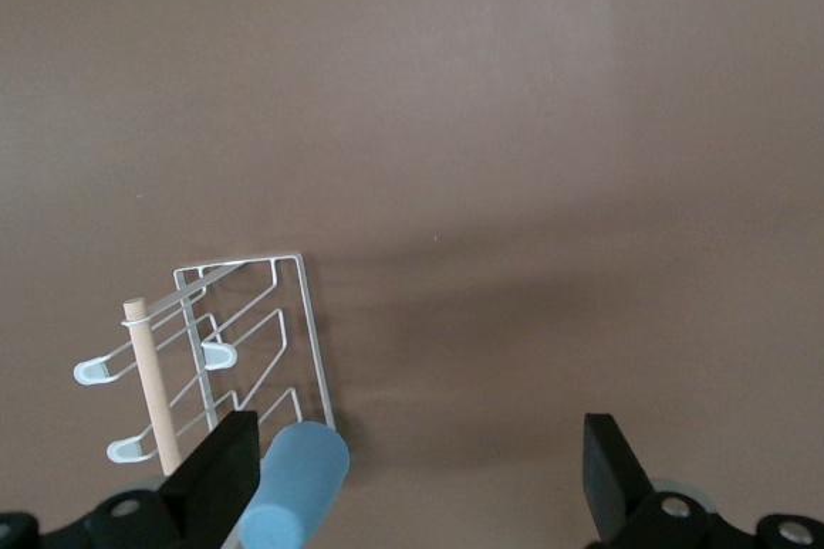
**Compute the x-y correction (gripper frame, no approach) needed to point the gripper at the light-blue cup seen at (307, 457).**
0.112m left and 0.158m down

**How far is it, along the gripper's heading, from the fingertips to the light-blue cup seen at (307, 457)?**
about 0.265m

